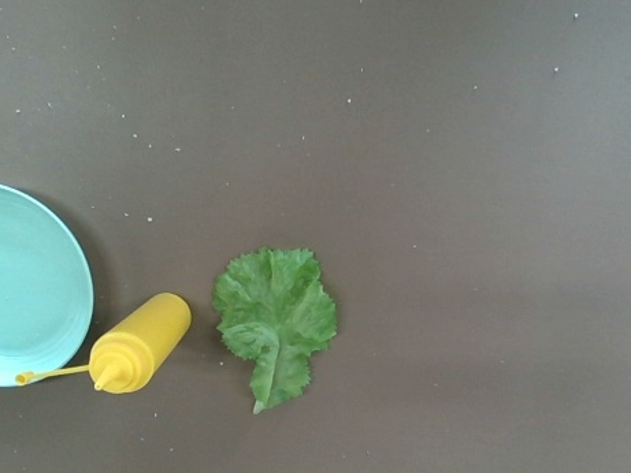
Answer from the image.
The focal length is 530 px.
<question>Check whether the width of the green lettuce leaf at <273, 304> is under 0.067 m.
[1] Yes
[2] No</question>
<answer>2</answer>
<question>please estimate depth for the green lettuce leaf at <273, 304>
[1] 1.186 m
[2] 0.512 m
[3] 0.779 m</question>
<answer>2</answer>
